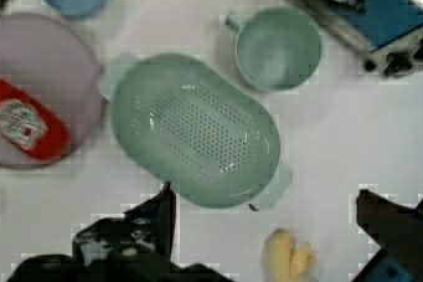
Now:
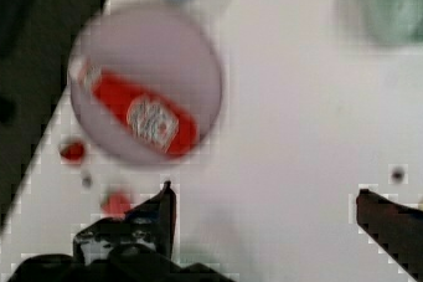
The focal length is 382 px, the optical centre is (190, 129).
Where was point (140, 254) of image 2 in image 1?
on the gripper
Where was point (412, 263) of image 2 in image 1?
on the gripper
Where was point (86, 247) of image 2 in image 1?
on the gripper
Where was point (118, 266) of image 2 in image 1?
on the gripper
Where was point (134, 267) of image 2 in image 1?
on the gripper
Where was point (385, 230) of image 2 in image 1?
on the gripper
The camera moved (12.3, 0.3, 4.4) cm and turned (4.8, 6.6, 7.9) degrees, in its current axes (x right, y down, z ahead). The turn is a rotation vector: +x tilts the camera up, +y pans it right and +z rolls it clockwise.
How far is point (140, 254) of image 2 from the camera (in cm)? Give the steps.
Same point in image 1: it moves with the camera, so can't triangulate
Estimated depth ≈ 10.0 cm
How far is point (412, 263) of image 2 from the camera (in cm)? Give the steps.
Same point in image 1: it moves with the camera, so can't triangulate
Estimated depth ≈ 13.0 cm
